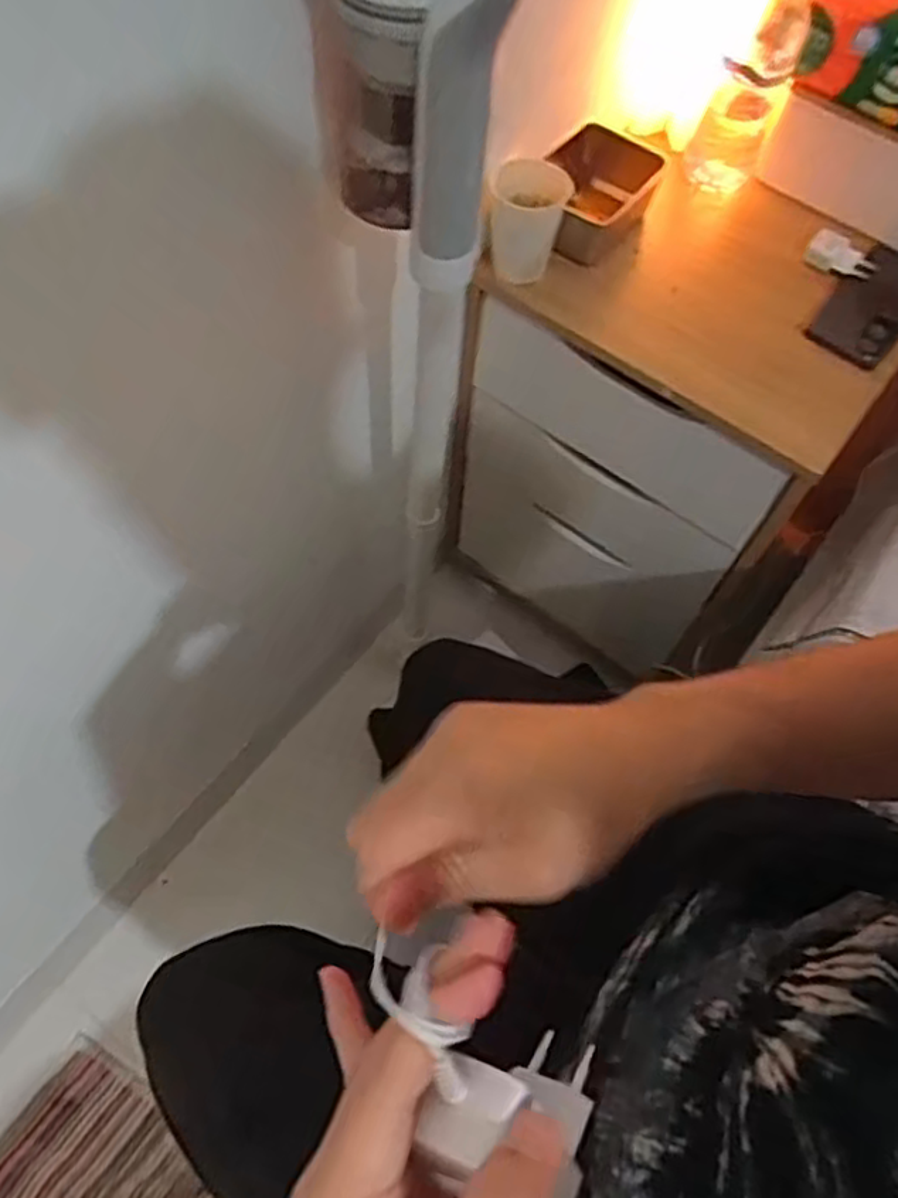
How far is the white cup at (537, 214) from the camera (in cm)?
79.4
